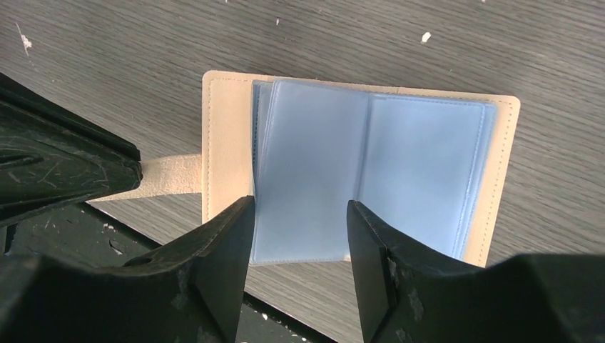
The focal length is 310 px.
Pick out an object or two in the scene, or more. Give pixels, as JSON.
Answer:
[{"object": "card holder", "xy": [222, 136]}]

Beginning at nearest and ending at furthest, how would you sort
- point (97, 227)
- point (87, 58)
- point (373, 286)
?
point (373, 286) < point (87, 58) < point (97, 227)

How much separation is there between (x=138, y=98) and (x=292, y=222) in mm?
139

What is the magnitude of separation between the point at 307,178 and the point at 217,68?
0.299 ft

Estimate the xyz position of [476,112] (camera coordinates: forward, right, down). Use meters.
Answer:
(0.149, 0.084, -0.029)

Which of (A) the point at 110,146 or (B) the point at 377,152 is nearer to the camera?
(A) the point at 110,146

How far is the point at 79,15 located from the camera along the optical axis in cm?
20.8

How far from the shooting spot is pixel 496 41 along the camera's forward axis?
5.79 inches

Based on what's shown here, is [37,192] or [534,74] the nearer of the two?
[37,192]

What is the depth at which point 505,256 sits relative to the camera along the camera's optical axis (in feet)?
0.542

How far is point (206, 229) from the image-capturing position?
102mm

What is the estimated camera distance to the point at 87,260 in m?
0.254

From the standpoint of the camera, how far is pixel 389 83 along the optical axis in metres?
0.164

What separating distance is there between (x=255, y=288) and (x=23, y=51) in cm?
24.4

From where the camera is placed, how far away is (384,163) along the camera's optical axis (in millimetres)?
157

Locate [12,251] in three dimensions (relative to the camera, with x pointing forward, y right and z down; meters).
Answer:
(0.271, -0.258, 0.070)

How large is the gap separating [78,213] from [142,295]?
0.826 feet

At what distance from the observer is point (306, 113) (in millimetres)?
152
